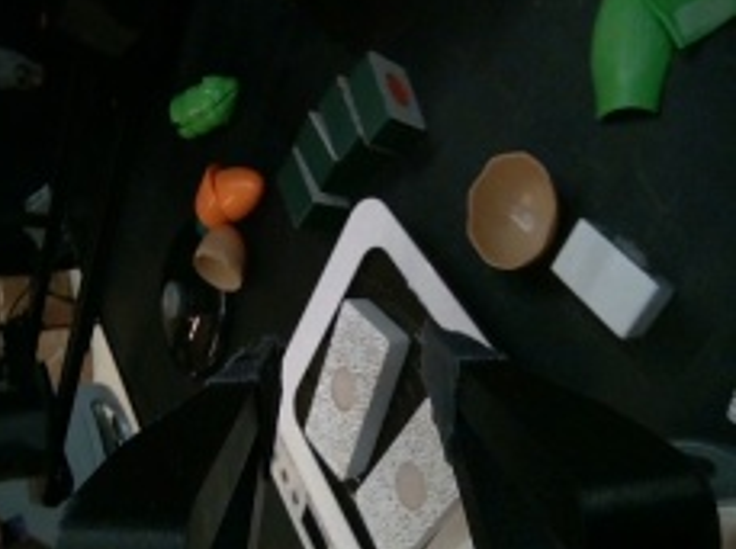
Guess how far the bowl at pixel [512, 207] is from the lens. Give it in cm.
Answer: 25.9
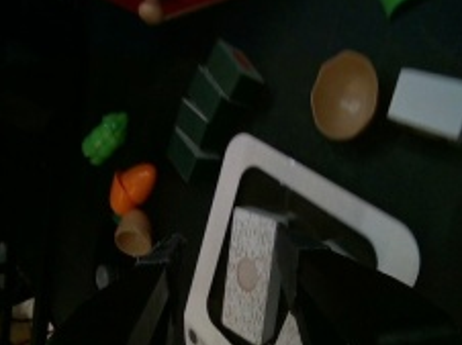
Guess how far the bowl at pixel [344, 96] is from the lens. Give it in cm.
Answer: 22.7
